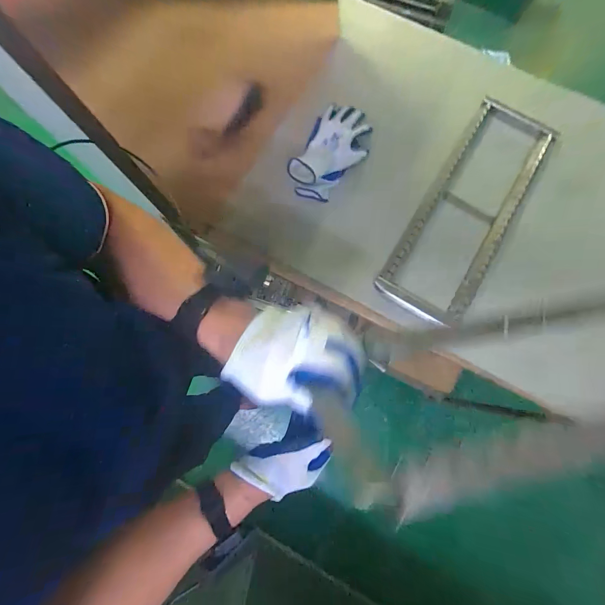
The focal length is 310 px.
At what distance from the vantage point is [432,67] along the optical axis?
0.790 metres

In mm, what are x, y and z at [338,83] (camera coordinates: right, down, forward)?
(104, -625, 891)

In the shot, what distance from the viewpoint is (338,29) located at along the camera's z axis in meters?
0.796

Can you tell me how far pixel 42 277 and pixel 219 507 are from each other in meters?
0.333

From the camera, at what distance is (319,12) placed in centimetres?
84.0

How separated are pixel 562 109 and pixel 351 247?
57.4 centimetres

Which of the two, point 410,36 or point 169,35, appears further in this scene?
point 169,35

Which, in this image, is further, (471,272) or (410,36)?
(410,36)

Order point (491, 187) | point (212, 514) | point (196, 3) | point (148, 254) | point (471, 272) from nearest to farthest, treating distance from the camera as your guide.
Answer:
1. point (148, 254)
2. point (212, 514)
3. point (471, 272)
4. point (491, 187)
5. point (196, 3)

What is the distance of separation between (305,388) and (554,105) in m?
0.869

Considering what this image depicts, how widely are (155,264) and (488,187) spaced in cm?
78.6

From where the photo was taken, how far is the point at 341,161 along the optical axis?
639mm

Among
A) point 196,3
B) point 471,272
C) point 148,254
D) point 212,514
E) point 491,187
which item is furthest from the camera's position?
point 196,3

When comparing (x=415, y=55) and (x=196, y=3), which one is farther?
(x=196, y=3)

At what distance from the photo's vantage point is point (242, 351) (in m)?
0.263

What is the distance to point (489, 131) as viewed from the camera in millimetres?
725

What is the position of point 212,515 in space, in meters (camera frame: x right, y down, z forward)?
(-0.112, 0.264, 0.387)

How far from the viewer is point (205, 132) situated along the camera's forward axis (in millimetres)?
721

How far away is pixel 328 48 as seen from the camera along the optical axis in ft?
2.747

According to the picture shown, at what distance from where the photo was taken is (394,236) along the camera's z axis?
60.9 cm

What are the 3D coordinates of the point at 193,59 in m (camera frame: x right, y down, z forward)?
(-0.380, -0.848, 1.091)

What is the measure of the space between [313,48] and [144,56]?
65.6cm

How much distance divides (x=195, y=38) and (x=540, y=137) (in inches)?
43.21
